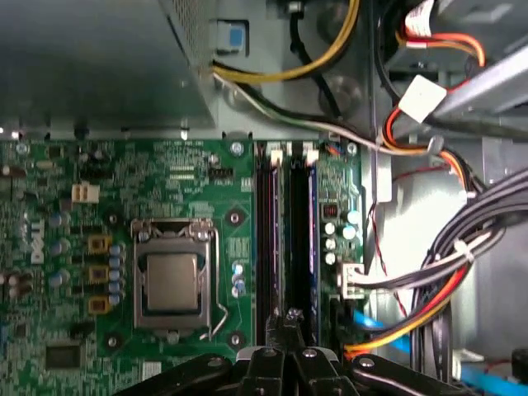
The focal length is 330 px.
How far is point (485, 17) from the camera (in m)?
0.156
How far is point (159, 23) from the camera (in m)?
0.094
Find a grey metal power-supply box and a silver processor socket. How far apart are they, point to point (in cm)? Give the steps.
Grey metal power-supply box: at (100, 58), depth ≈ 11.5 cm
Silver processor socket: at (172, 281), depth ≈ 19.6 cm
Difference across the image ≈ 9.9 cm
Depth difference = 19.6 − 11.5 = 8.1 cm
Straight-line distance = √(difference across the image² + depth difference²) = √(9.9² + 8.1²) = 12.8 cm
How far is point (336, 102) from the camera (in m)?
0.218
